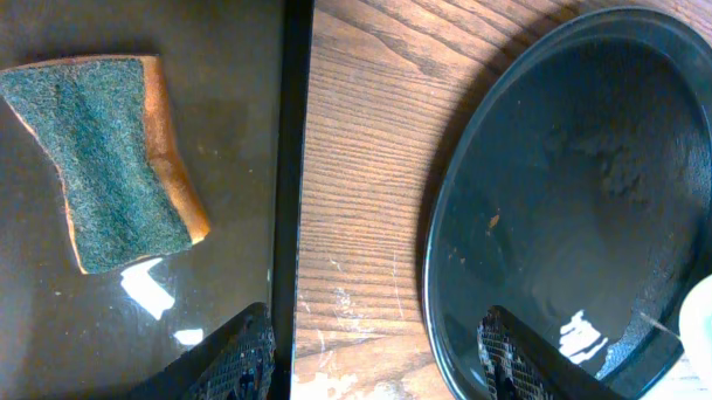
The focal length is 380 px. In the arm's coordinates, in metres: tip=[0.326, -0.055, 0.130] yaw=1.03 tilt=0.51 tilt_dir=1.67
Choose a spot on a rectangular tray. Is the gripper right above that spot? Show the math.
Rectangular tray: at (235, 49)
Going straight down, the gripper lands at: (285, 221)
Error right in the image ≈ -0.019 m
Error up in the image ≈ 0.089 m
Image right, in the arm's axes = (cos(yaw), sin(yaw)) = (cos(1.03), sin(1.03)) = (0.515, 0.857)
Image up, in the arm's axes = (-sin(yaw), cos(yaw)) = (-0.857, 0.515)
Move = error right × image right + error up × image up = -0.019 × (0.515, 0.857) + 0.089 × (-0.857, 0.515) = (-0.086, 0.030) m
New position = tip + move = (0.326, -0.055) + (-0.086, 0.030) = (0.240, -0.025) m
Distance to move = √((-0.086)² + 0.030²) = 0.091 m
Lined up (within 0.02 m)? 0.091 ≥ 0.02, so no
